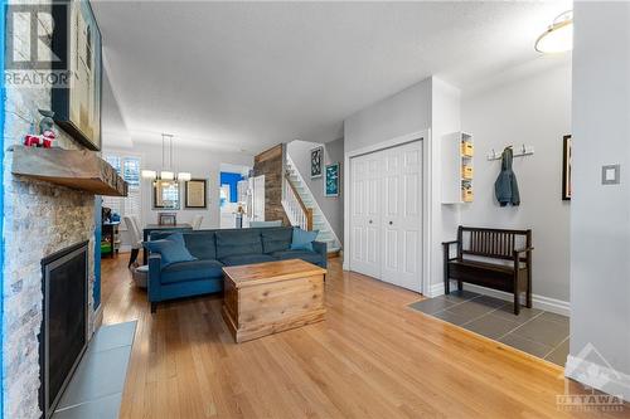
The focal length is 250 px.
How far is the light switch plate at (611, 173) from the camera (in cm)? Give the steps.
Endpoints: (610, 164), (610, 185)
True size ~ 13.2 cm
Size in the image = 185 - 164 = 21 px
Depth = focal length * true size / size in the image = 250 * 13.2 / 21 = 157.1 cm
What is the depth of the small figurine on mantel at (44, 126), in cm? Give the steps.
Endpoints: (39, 108), (39, 147)
True size ~ 17.7 cm
Size in the image = 147 - 108 = 39 px
Depth = focal length * true size / size in the image = 250 * 17.7 / 39 = 113.5 cm
